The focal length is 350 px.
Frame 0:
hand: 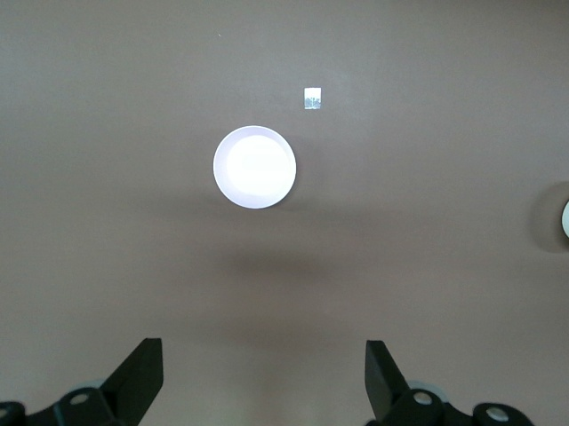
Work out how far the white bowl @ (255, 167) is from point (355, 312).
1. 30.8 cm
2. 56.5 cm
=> 1.
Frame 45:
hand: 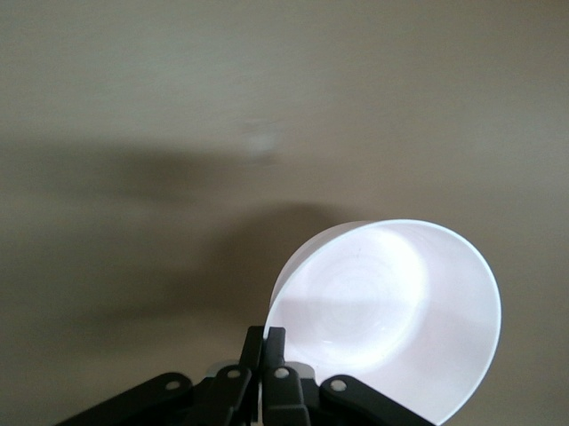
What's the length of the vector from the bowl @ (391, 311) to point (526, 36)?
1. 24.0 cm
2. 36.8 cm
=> 1.
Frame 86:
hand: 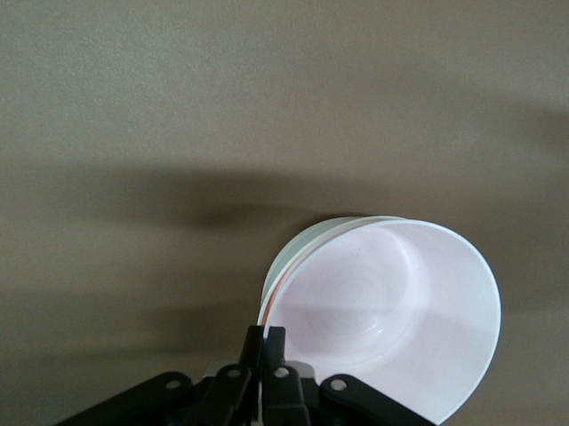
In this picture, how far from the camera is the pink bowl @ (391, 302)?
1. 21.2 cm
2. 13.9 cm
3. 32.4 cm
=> 1.
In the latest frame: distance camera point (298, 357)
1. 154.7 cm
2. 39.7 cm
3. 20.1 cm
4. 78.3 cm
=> 3.
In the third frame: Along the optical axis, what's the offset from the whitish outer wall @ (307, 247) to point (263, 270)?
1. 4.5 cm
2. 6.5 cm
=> 1.
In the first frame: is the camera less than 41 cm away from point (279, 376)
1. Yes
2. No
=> 2.
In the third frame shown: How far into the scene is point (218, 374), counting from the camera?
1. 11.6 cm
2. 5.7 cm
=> 1.
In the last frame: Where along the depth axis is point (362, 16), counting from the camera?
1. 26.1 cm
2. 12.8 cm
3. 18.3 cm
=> 3.
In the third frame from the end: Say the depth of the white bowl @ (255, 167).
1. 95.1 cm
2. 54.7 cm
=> 2.
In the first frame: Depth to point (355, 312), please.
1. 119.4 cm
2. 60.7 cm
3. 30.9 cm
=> 2.
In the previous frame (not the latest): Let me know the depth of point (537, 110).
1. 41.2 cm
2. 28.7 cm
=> 2.
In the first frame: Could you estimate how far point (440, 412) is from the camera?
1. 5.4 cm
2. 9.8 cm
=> 2.
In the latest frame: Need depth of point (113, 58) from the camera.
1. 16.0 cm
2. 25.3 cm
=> 1.
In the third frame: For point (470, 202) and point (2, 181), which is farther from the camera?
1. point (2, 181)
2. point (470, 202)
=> 2.
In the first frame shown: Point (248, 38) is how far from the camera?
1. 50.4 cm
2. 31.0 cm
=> 1.
